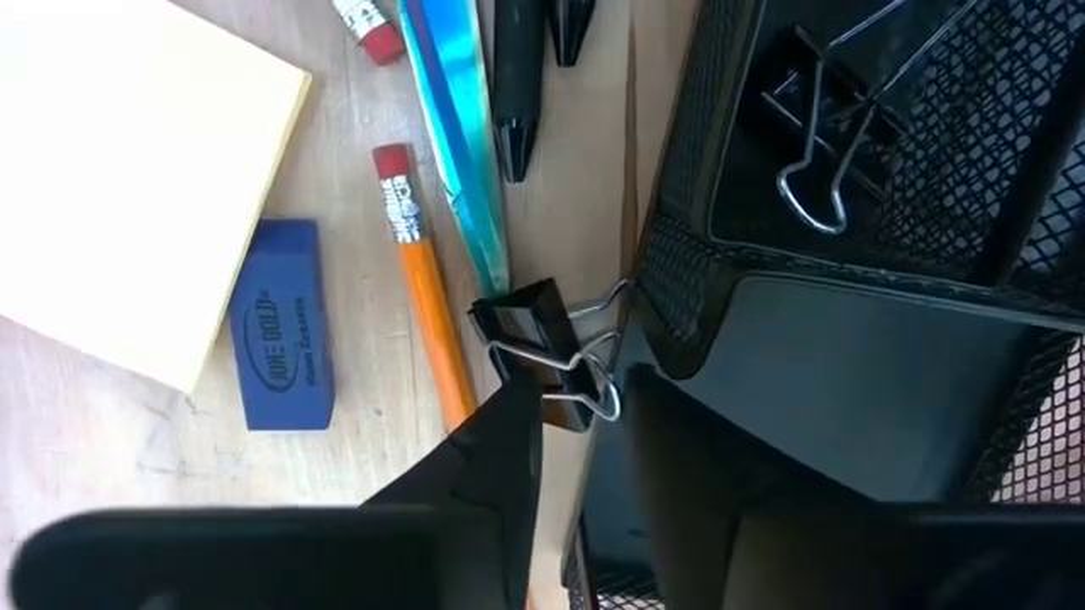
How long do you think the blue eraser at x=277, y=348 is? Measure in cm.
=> approximately 4.9 cm
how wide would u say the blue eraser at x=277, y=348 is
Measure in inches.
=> approximately 0.8 in
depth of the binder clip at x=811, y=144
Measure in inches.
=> approximately 4.3 in
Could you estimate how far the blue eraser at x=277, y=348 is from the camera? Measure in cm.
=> approximately 12.0 cm
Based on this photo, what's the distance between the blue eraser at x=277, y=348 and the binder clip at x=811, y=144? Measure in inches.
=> approximately 4.7 in
